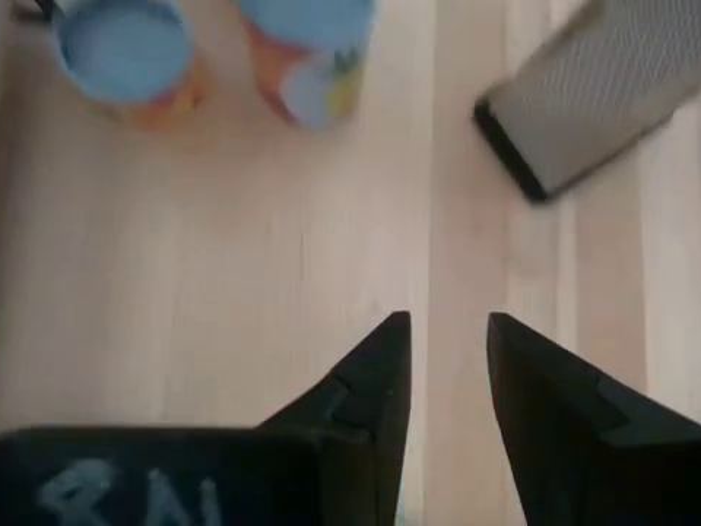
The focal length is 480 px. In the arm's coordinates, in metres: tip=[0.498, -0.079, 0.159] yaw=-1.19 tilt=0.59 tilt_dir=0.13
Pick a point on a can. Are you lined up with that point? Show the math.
Can: at (308, 34)
Where the gripper would land: (374, 357)
Gap right in the image ≈ -0.040 m
Gap up in the image ≈ 0.134 m
Image right, in the arm's axes = (cos(yaw), sin(yaw)) = (cos(-1.19), sin(-1.19)) = (0.372, -0.928)
Image up, in the arm's axes = (-sin(yaw), cos(yaw)) = (0.928, 0.372)
Move = gap right * image right + gap up * image up = -0.040 * (0.372, -0.928) + 0.134 * (0.928, 0.372) = (0.109, 0.087) m
Target = tip + move = (0.498, -0.079) + (0.109, 0.087) = (0.607, 0.008) m
Length of the move = sqrt(0.109^2 + 0.087^2) = 0.139 m
Lined up (within 0.02 m)? 0.139 >= 0.02, so no
